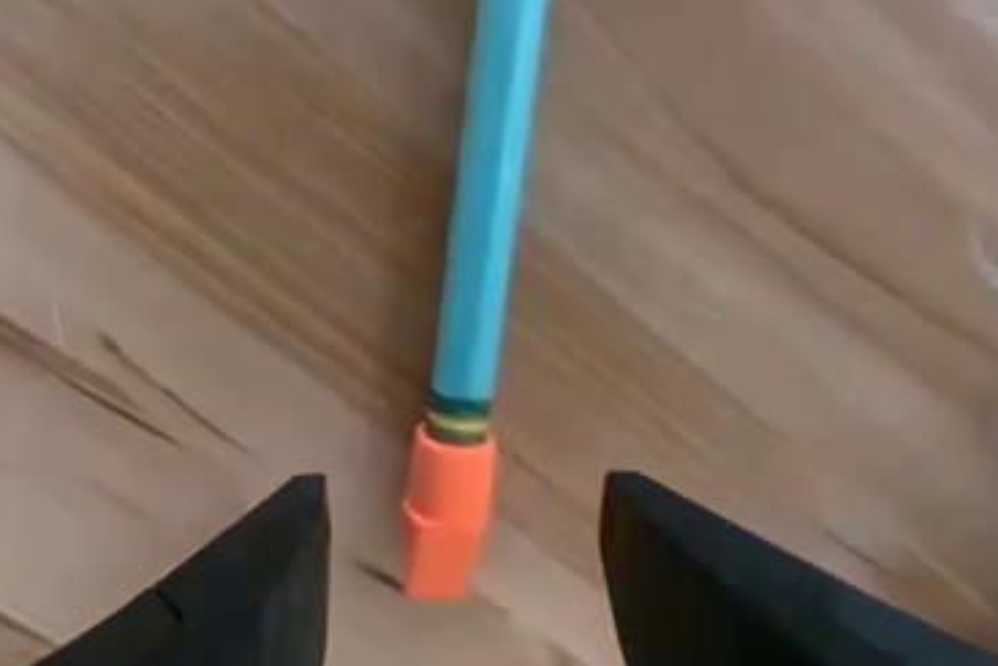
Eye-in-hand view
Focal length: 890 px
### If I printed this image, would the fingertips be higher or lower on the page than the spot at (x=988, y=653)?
higher

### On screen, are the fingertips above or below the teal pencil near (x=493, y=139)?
below

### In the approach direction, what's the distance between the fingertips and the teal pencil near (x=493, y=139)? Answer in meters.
0.015 meters

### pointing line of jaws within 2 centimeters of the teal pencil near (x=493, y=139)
no

